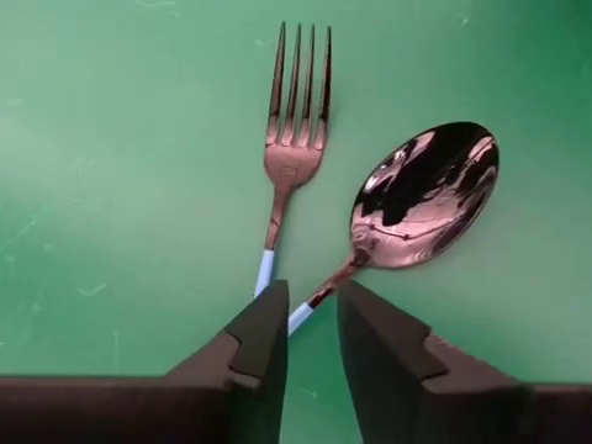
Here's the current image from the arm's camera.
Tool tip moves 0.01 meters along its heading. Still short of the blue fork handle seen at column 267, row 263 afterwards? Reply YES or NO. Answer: YES
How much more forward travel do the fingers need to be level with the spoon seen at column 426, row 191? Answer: Approximately 26 millimeters
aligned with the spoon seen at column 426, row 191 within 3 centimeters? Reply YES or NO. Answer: NO
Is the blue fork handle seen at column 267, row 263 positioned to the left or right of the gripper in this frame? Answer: Left
